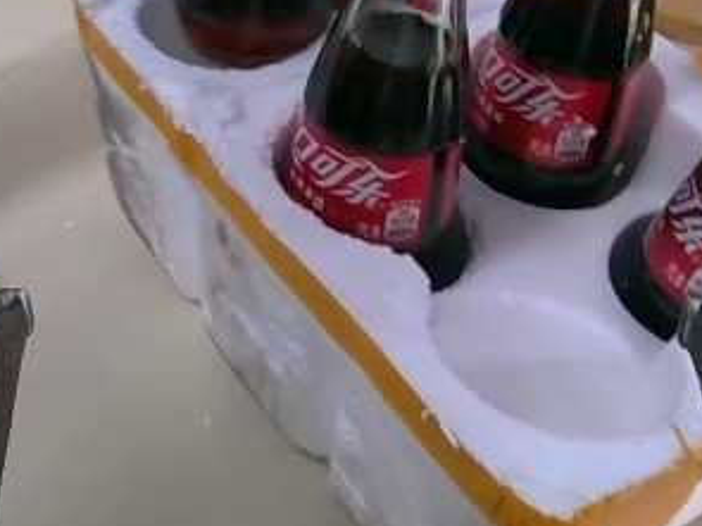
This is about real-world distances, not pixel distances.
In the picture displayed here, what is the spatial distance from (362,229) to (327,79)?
0.04 m

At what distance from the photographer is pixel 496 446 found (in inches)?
8.68

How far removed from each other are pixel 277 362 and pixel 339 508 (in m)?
0.05

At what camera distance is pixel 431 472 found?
0.794ft

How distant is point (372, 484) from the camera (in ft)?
0.89

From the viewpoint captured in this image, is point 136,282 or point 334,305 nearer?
point 334,305

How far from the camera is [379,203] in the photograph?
10.28 inches

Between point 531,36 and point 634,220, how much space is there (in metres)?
0.07

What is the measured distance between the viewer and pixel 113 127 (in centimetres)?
32.8

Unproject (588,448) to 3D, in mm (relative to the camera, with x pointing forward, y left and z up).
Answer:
(223, -54, -43)

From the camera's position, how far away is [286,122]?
290mm

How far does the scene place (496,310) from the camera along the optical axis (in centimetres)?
27.9

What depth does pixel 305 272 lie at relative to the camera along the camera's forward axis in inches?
9.96

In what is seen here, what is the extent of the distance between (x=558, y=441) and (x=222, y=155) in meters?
0.12

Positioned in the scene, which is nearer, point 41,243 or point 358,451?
point 358,451

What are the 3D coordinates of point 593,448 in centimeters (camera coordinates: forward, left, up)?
(22.4, -5.5, -4.3)
